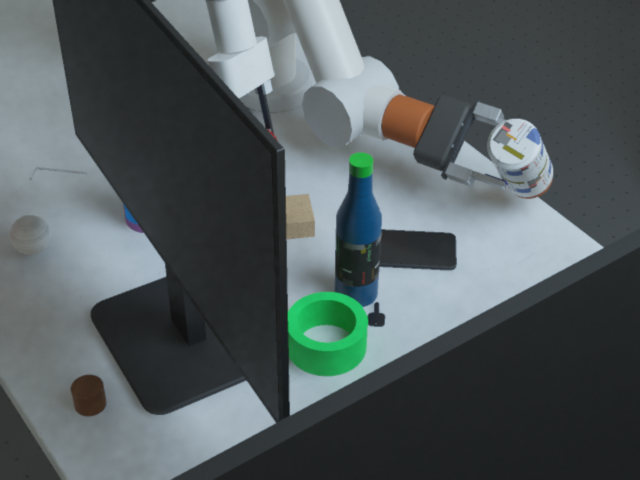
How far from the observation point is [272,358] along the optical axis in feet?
3.78

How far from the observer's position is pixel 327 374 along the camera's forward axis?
1.45 m

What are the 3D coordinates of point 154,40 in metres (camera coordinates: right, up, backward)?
(-0.166, 0.200, -1.142)

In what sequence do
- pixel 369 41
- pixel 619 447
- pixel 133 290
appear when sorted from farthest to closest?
1. pixel 369 41
2. pixel 133 290
3. pixel 619 447

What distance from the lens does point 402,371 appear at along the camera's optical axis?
3.360 ft

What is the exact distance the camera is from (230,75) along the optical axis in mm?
1548

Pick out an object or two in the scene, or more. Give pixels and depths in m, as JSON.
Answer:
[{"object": "key", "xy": [376, 317], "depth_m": 1.526}]

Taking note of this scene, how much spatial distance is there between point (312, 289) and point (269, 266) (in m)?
0.51

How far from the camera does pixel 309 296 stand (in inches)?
58.74

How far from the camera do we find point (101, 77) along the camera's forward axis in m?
1.37

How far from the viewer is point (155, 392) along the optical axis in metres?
1.42

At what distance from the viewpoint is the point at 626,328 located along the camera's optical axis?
1.24 m

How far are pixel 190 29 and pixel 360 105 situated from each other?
53.9 centimetres

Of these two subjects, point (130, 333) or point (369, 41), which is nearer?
point (130, 333)

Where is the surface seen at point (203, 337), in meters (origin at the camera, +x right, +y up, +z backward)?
(-0.152, -0.127, -1.480)

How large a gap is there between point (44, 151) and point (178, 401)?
1.904 feet

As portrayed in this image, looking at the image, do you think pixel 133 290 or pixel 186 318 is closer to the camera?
pixel 186 318

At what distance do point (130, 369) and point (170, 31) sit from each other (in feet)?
1.70
